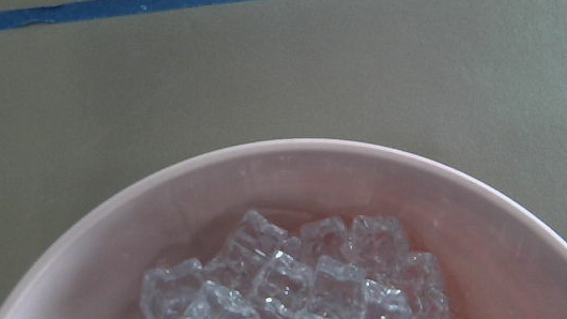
> How wide is the ice cube near (337, 292), so I know how far to open the claw? No need to be exact.
Around 2 cm
> depth of the ice cube near (337, 292)
No need to be exact.
Around 19 cm
